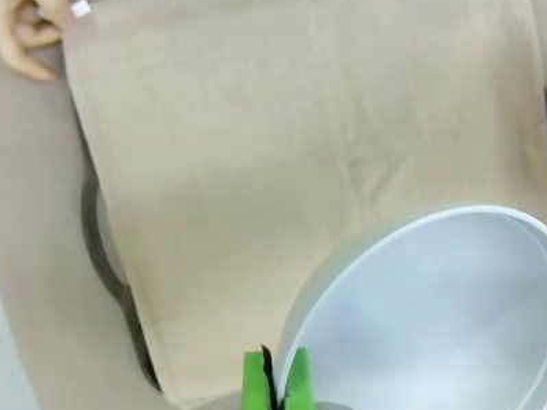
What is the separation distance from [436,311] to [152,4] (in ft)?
1.11

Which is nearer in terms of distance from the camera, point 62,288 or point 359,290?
point 359,290

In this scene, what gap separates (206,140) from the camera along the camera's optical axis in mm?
398

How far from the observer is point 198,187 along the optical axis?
401 millimetres

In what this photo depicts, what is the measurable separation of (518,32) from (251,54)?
26.2cm

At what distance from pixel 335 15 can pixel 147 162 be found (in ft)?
0.67

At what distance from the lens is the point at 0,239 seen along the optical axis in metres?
0.38

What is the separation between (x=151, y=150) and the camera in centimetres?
39.2

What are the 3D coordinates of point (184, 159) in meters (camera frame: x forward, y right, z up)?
(0.397, -0.072, 0.037)

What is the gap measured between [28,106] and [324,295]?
342mm

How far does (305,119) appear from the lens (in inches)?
16.21

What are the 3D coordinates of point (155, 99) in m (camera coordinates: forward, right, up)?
(0.387, -0.094, 0.085)

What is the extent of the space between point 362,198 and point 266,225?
87 millimetres

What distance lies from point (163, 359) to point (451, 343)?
283 millimetres

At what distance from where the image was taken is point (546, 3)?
0.44 meters

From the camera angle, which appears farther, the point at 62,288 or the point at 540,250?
the point at 62,288

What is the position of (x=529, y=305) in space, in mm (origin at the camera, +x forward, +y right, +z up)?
(169, 98, -38)

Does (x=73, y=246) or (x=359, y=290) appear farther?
(x=73, y=246)

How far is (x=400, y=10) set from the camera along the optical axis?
42.2cm

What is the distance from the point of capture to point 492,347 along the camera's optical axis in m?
0.18

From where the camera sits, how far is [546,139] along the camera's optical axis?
1.443ft
